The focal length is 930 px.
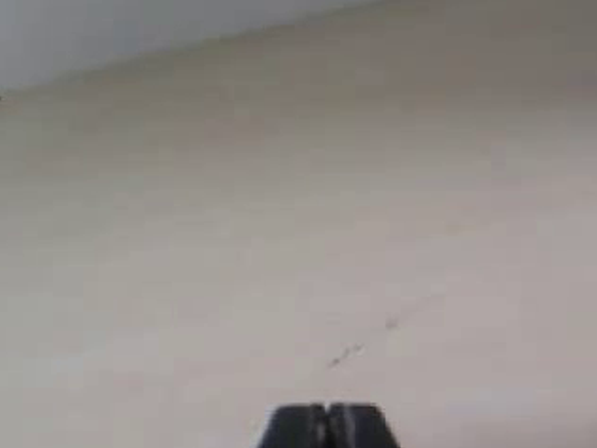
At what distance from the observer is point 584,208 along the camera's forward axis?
0.421m

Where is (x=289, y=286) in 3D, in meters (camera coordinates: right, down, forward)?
(-0.004, 0.029, 0.432)

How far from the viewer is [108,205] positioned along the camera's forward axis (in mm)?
536

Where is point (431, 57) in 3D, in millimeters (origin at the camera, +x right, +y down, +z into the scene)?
(83, -104, 578)

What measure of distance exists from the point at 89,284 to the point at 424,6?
0.313 m

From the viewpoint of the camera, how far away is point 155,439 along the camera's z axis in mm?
376

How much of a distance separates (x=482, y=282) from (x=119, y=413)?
0.538 ft

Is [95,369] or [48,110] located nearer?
[95,369]

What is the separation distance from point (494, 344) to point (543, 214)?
8.6cm

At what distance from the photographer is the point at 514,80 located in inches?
20.89

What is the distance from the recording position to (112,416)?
393 mm

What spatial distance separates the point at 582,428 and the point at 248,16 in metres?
0.433

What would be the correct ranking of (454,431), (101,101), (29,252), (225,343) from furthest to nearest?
(101,101) → (29,252) → (225,343) → (454,431)

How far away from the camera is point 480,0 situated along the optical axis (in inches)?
24.70

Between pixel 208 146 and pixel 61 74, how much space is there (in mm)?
193

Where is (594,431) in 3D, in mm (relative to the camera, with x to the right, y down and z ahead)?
(103, 72, 322)

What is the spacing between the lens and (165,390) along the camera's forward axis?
1.303 ft

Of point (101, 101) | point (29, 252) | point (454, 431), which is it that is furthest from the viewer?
point (101, 101)

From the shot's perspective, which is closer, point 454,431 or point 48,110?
point 454,431

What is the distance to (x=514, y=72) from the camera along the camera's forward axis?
53.6cm

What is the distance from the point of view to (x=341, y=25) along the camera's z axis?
2.139 ft

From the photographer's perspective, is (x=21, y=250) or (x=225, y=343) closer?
(x=225, y=343)

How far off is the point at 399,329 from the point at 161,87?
12.67 inches
